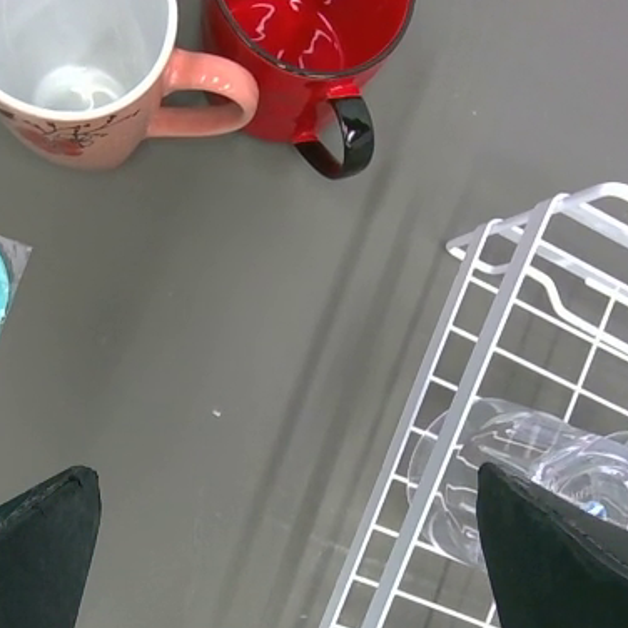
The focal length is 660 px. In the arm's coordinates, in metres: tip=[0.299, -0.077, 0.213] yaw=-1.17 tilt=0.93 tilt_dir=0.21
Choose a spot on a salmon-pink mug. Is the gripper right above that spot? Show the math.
Salmon-pink mug: at (77, 70)
Going straight down, the gripper lands at: (197, 446)
Offset right in the image ≈ -0.060 m
Offset up in the image ≈ 0.186 m
Image right, in the arm's axes = (cos(yaw), sin(yaw)) = (cos(-1.17), sin(-1.17)) = (0.390, -0.921)
Image up, in the arm's axes = (-sin(yaw), cos(yaw)) = (0.921, 0.390)
Move = offset right * image right + offset up * image up = -0.060 * (0.390, -0.921) + 0.186 * (0.921, 0.390) = (0.148, 0.128) m
Goal = tip + move = (0.299, -0.077) + (0.148, 0.128) = (0.447, 0.051) m
Distance to move = sqrt(0.148^2 + 0.128^2) = 0.196 m
Lined up (within 0.02 m)? 0.196 >= 0.02, so no
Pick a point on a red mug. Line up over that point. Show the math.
Red mug: at (311, 49)
Going straight down, the gripper lands at: (197, 446)
Offset right in the image ≈ 0.057 m
Offset up in the image ≈ 0.207 m
Image right, in the arm's axes = (cos(yaw), sin(yaw)) = (cos(-1.17), sin(-1.17)) = (0.390, -0.921)
Image up, in the arm's axes = (-sin(yaw), cos(yaw)) = (0.921, 0.390)
Move = offset right * image right + offset up * image up = 0.057 * (0.390, -0.921) + 0.207 * (0.921, 0.390) = (0.213, 0.028) m
Goal = tip + move = (0.299, -0.077) + (0.213, 0.028) = (0.512, -0.049) m
Distance to move = sqrt(0.213^2 + 0.028^2) = 0.215 m
Lined up to begin with (within 0.02 m)? 0.215 >= 0.02, so no
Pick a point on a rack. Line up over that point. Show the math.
Rack: at (590, 299)
Going straight down, the gripper lands at: (197, 446)
Offset right in the image ≈ 0.225 m
Offset up in the image ≈ 0.082 m
Image right, in the arm's axes = (cos(yaw), sin(yaw)) = (cos(-1.17), sin(-1.17)) = (0.390, -0.921)
Image up, in the arm's axes = (-sin(yaw), cos(yaw)) = (0.921, 0.390)
Move = offset right * image right + offset up * image up = 0.225 * (0.390, -0.921) + 0.082 * (0.921, 0.390) = (0.163, -0.175) m
Goal = tip + move = (0.299, -0.077) + (0.163, -0.175) = (0.462, -0.252) m
Distance to move = sqrt(0.163^2 + (-0.175)^2) = 0.239 m
Lined up to begin with (within 0.02 m)? 0.239 >= 0.02, so no
